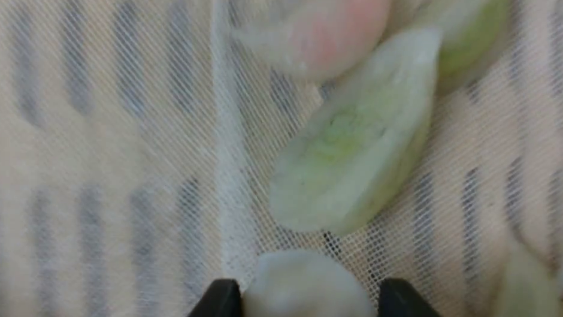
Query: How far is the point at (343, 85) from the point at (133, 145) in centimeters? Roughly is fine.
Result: 6 cm
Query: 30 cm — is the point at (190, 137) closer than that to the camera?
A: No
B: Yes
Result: B
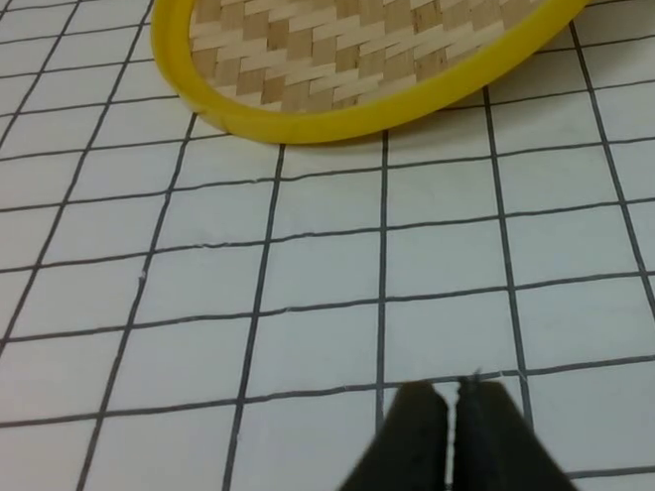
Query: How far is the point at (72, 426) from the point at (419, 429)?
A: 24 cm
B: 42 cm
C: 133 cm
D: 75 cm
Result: A
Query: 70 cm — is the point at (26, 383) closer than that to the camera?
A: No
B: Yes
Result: B
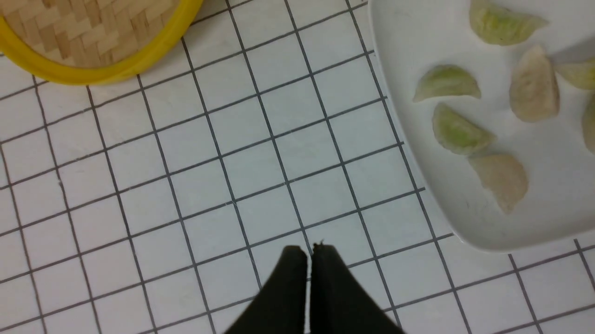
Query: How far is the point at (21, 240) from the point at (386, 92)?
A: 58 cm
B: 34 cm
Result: B
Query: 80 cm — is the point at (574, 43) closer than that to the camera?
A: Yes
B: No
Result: A
